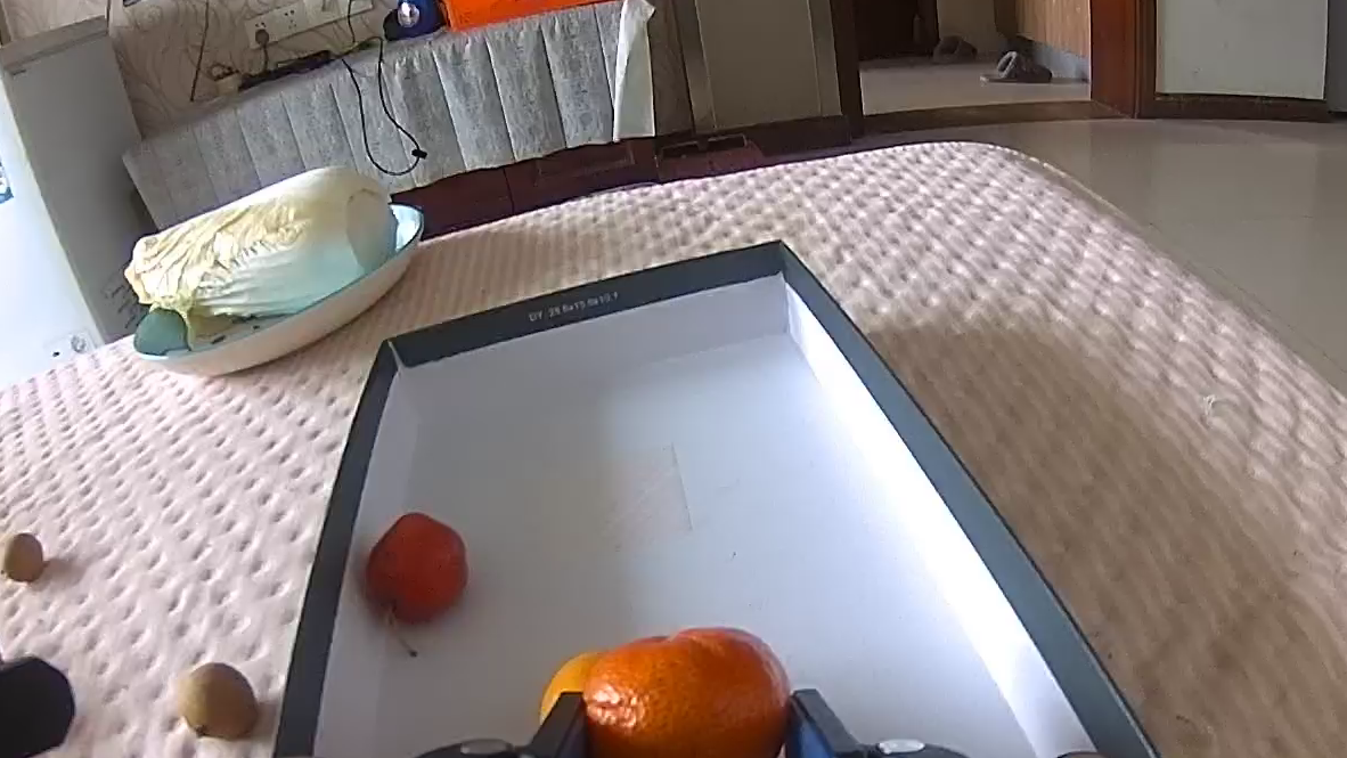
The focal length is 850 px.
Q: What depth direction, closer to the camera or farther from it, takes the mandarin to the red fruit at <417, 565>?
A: Farther
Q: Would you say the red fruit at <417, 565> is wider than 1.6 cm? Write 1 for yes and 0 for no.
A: 1
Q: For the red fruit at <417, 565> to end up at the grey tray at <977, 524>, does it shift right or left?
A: Right
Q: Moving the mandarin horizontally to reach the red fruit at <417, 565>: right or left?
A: Left
